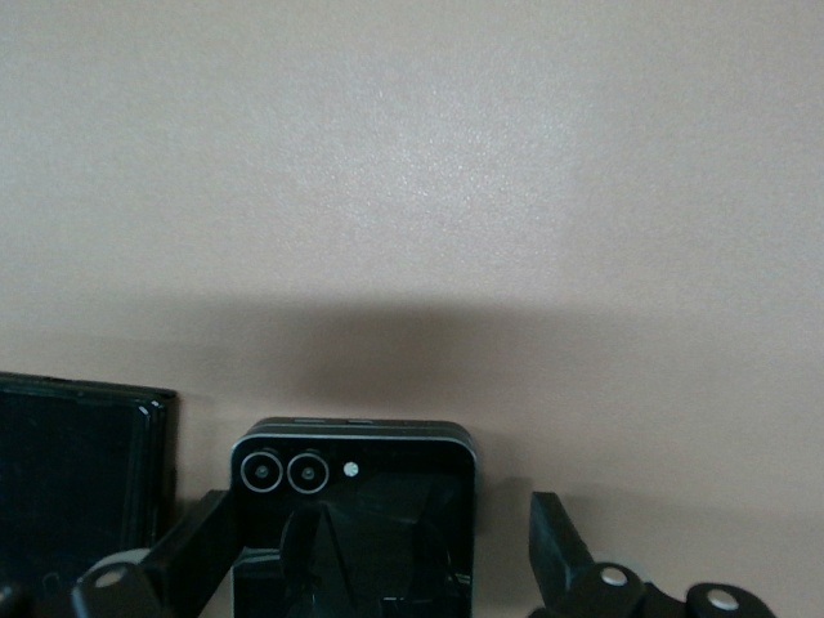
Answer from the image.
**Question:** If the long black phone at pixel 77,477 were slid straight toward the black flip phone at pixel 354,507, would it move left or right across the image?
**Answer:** right

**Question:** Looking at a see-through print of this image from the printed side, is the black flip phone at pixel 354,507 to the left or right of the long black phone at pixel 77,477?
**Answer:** right

